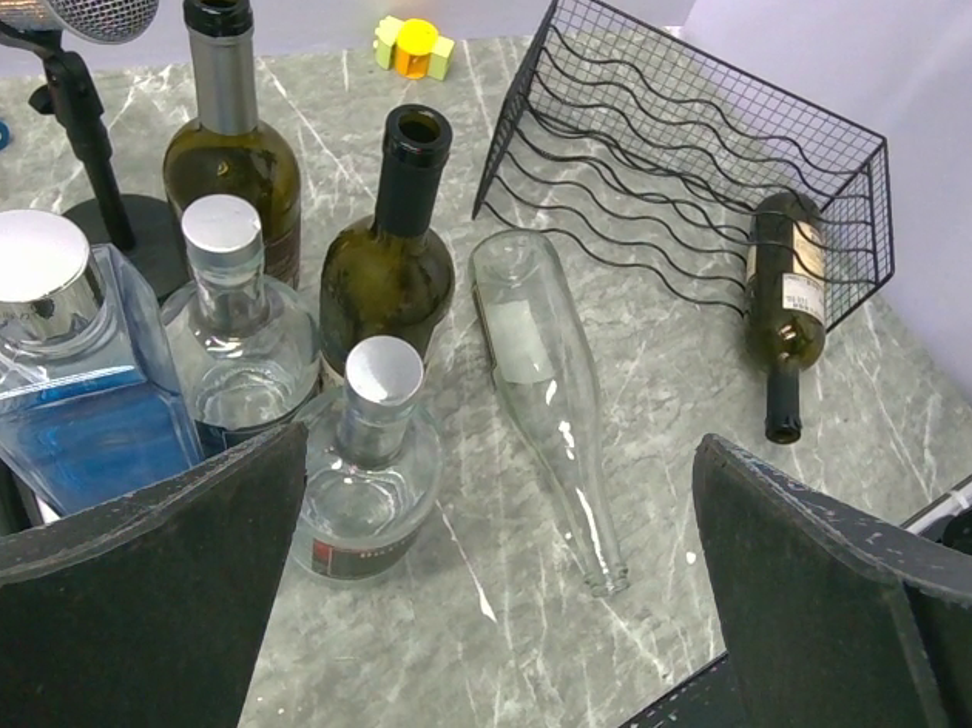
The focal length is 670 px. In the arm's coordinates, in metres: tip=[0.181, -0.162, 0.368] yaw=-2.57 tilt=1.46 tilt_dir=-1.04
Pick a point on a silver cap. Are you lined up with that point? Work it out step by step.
Silver cap: at (20, 253)
Spot straight below the gripper: (347, 665)
Error right in the image ~ -0.131 m
Error up in the image ~ 0.063 m
Image right, in the arm's axes = (cos(yaw), sin(yaw)) = (cos(-2.57), sin(-2.57)) = (-0.841, -0.541)
Image up, in the arm's axes = (-sin(yaw), cos(yaw)) = (0.541, -0.841)
Move = error right * image right + error up * image up = -0.131 * (-0.841, -0.541) + 0.063 * (0.541, -0.841) = (0.144, 0.018) m
Target = tip + move = (0.181, -0.162) + (0.144, 0.018) = (0.325, -0.144) m
Distance to move = sqrt(0.144**2 + 0.018**2) = 0.145 m
Lined up (within 0.02 m)? 0.145 >= 0.02, so no
